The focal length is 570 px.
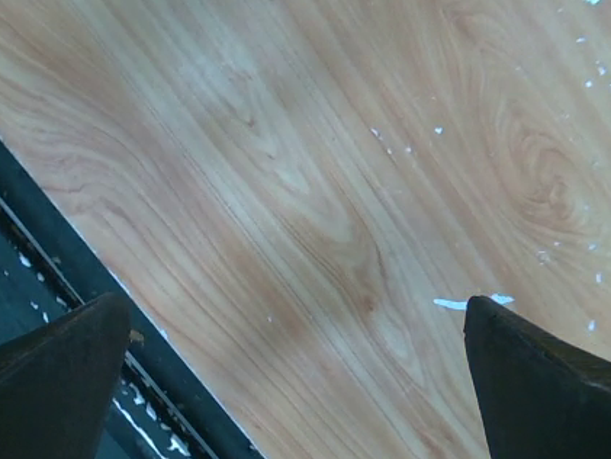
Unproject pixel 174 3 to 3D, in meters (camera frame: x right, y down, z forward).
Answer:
(-0.050, -0.086, 0.217)

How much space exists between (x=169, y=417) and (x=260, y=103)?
13.4cm

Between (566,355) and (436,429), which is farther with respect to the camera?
(436,429)

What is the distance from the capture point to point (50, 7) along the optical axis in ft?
0.70

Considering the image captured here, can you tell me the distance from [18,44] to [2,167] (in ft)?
0.16

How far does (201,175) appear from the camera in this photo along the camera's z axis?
0.22 metres

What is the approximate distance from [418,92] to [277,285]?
0.10m

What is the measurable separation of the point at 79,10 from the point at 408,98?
13.1 centimetres

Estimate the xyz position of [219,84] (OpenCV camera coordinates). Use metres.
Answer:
(-0.033, -0.056, 0.221)

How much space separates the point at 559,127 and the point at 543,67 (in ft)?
0.08

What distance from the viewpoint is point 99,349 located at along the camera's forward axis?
0.13 m

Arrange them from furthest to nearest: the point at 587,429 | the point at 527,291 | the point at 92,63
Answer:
the point at 527,291 → the point at 92,63 → the point at 587,429

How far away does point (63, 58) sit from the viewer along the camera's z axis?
21.6 cm

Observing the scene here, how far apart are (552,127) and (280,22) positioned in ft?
0.39

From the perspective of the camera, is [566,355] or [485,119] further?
[485,119]

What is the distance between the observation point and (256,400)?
0.23 m

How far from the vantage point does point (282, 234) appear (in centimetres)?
22.9

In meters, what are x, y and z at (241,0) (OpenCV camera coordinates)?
(-0.024, -0.088, 0.219)

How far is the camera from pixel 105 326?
136 millimetres

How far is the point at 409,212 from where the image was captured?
0.23 m

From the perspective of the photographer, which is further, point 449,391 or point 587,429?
point 449,391

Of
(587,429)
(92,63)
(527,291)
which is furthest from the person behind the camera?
(527,291)

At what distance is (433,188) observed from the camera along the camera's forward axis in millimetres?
231
